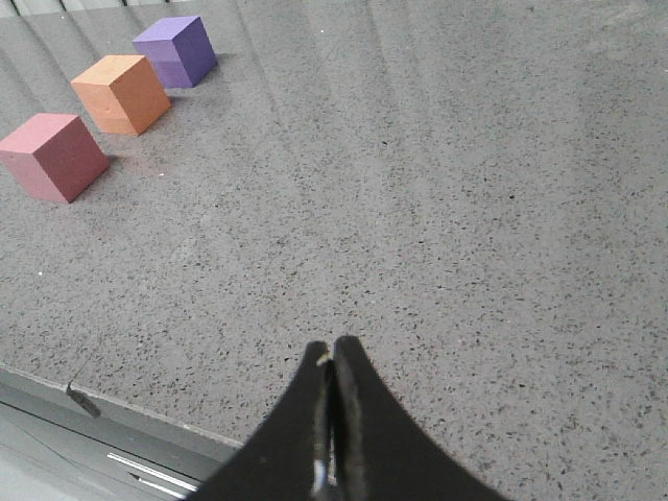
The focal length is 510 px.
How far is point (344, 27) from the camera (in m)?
0.632
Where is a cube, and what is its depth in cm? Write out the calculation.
Pixel: (52, 153)
Edge pixels: (27, 122), (80, 192)
Span in the image = √((80 − 27)² + (192 − 122)²) = 88 px
Physical span ≈ 8.1 cm
Distance from the camera = focal length × physical span / span in the image = 510 × 8.1 / 88 = 46.9 cm
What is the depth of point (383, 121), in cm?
46.5
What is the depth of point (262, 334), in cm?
32.5
